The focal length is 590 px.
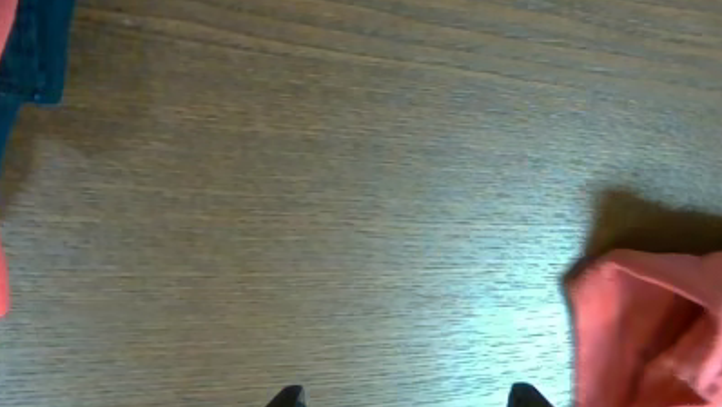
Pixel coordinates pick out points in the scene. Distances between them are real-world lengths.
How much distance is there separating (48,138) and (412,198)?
0.112 m

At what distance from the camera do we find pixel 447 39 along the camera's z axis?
183 millimetres

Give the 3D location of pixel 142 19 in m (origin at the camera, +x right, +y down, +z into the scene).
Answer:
(-0.059, -0.050, 0.166)

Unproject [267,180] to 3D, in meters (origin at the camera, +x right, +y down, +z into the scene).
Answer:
(-0.029, -0.007, 0.192)

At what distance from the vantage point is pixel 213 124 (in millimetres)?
181

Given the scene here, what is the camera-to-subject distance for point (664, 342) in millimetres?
245

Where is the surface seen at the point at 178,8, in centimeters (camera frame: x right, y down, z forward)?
(-5.0, -5.3, 16.6)

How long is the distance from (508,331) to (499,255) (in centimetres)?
3.8

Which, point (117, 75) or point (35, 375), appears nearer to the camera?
point (117, 75)

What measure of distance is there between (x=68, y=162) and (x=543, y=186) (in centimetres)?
15.5

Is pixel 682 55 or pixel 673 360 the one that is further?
pixel 673 360

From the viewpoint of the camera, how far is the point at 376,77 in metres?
0.184

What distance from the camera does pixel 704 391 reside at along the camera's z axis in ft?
0.815

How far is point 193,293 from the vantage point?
8.02 inches

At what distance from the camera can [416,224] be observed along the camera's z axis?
208 millimetres

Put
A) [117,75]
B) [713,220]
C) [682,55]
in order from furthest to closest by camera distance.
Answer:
[713,220] → [682,55] → [117,75]

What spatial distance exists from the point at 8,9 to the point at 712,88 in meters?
0.217

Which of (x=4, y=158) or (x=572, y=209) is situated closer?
(x=4, y=158)

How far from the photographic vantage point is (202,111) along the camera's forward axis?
17.9 centimetres

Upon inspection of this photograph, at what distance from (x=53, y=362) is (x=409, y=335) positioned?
4.86 inches

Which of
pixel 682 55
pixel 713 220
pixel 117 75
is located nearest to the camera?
pixel 117 75

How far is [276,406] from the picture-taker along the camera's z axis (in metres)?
0.084

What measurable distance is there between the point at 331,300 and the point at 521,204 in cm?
7.8
